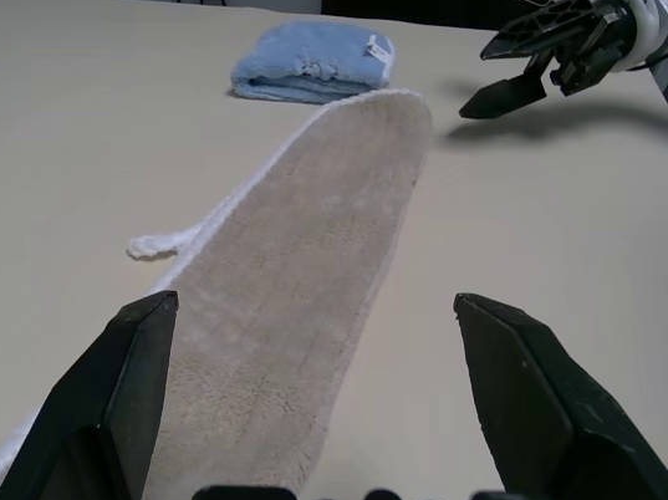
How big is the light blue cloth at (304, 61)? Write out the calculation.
Real span ≈ 15.0 cm
Edge pixels: (244, 57), (390, 67)
Span in the image = √((390 - 244)² + (67 - 57)²) = 146 px
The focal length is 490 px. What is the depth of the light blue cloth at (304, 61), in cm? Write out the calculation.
Distance = focal length × real span / span in the image = 490 × 15.0 / 146 = 50.3 cm
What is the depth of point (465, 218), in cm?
34.6
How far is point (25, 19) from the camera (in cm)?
81.9
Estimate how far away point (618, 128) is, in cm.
45.4
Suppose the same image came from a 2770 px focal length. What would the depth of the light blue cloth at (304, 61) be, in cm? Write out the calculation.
Distance = focal length × real span / span in the image = 2770 × 15.0 / 146 = 284.6 cm
